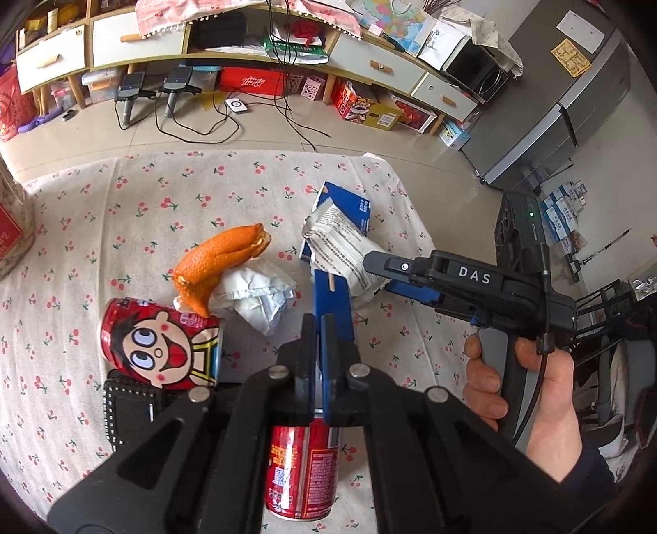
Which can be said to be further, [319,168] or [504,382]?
[319,168]

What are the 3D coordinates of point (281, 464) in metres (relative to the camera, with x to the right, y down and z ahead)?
(-0.023, 0.129, 0.118)

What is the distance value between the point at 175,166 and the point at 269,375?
0.249 metres

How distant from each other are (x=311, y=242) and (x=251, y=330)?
89 millimetres

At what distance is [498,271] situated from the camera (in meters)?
0.123

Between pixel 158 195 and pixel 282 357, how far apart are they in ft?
0.692

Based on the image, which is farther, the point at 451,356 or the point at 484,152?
the point at 484,152

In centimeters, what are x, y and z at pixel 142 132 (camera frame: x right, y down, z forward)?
(-57.7, -41.3, 60.7)

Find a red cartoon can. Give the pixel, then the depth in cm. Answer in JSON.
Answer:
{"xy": [159, 344], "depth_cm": 12.3}

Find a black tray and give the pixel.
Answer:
(127, 406)

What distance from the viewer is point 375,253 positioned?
0.200 metres

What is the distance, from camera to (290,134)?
82.9cm

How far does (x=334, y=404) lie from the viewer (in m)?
0.071

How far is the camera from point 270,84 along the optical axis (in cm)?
86.8

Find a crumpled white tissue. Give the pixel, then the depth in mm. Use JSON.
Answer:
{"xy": [258, 292], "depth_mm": 167}

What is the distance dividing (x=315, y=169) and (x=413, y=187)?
0.793 m

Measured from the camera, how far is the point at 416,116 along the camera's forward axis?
1.197 metres

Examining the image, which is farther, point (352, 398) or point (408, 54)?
point (408, 54)

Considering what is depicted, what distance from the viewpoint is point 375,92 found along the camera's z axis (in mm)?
1125

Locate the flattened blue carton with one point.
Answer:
(333, 304)

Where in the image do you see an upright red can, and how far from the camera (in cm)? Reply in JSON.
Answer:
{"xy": [301, 471], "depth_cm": 11.5}

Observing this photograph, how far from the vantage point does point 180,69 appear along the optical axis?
2.042ft

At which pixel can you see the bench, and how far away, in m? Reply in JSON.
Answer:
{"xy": [123, 196], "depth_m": 0.192}
